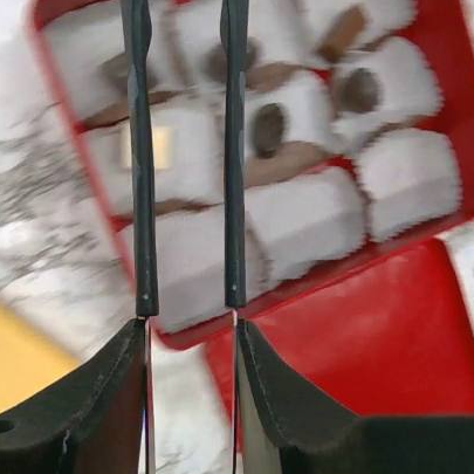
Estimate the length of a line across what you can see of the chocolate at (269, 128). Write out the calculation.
Physical size ~ 3.4 cm
Edge pixels: (269, 104), (269, 157)
Size in the image = 157 - 104 = 53 px
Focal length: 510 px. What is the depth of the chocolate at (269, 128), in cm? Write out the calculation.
Distance = focal length * physical size / size in the image = 510 * 3.4 / 53 = 32.7 cm
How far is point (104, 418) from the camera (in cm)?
8.0
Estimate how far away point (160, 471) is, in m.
0.349
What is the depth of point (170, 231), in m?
0.325
